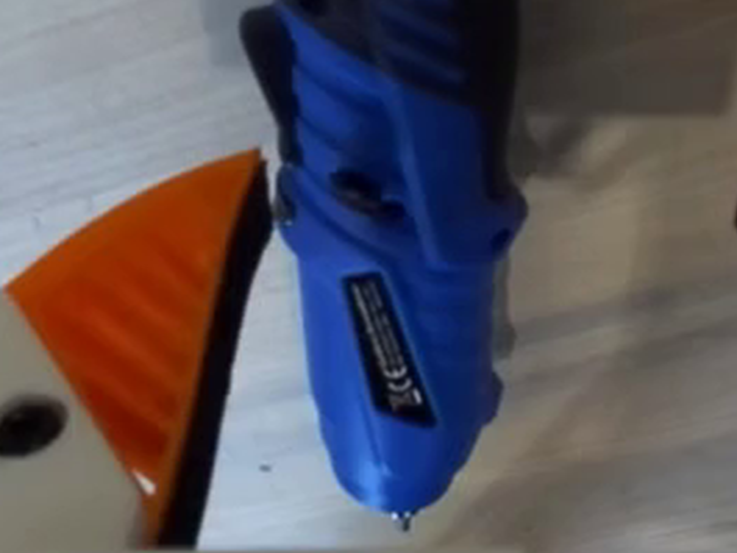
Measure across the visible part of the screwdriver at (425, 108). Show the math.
Real size ~ 5.1 cm
Opposite edges: (276, 118), (512, 103)
Apparent size = sqrt((512 - 276)**2 + (118 - 103)**2) = 236 px
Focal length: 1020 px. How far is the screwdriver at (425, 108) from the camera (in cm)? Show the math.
Distance = focal length * real size / apparent size = 1020 * 5.1 / 236 = 22.0 cm
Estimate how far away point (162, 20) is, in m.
0.237
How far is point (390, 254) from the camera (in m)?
0.231
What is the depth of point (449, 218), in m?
0.226
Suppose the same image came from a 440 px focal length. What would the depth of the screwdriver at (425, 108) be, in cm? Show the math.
Distance = focal length * real size / apparent size = 440 * 5.1 / 236 = 9.5 cm
